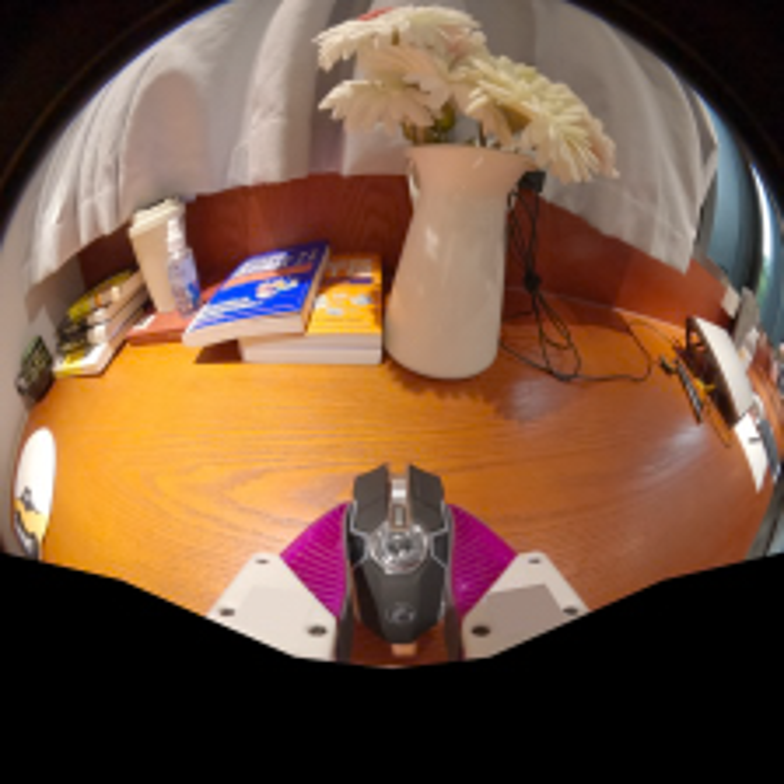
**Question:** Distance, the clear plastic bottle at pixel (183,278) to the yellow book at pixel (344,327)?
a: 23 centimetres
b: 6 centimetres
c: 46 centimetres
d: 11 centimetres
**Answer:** a: 23 centimetres

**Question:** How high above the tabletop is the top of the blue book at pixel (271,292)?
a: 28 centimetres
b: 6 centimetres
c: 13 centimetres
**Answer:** b: 6 centimetres

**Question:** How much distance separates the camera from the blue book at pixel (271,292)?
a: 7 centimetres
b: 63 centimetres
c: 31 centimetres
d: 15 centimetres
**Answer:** c: 31 centimetres

